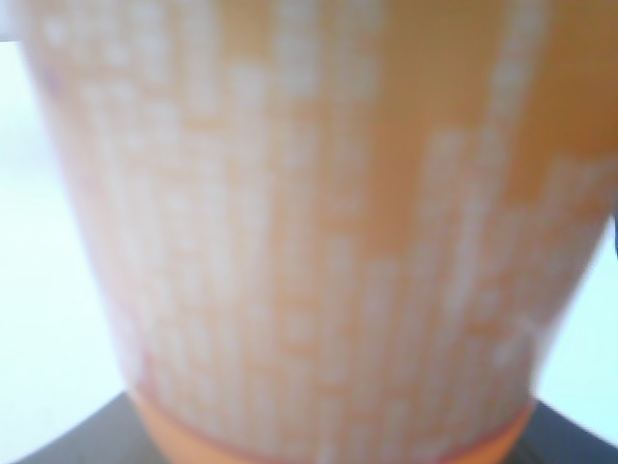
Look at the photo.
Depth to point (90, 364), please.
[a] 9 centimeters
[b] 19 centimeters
[b]
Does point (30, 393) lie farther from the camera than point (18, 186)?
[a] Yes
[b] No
[b]
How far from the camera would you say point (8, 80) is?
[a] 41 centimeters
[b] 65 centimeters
[a]
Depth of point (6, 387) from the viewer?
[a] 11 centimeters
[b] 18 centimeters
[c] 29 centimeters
[b]
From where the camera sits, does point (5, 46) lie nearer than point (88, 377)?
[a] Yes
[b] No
[b]
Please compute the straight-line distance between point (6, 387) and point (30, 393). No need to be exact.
1 centimeter
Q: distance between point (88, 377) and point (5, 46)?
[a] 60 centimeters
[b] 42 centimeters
[b]
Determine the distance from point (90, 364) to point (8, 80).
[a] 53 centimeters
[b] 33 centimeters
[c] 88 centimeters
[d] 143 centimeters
[b]
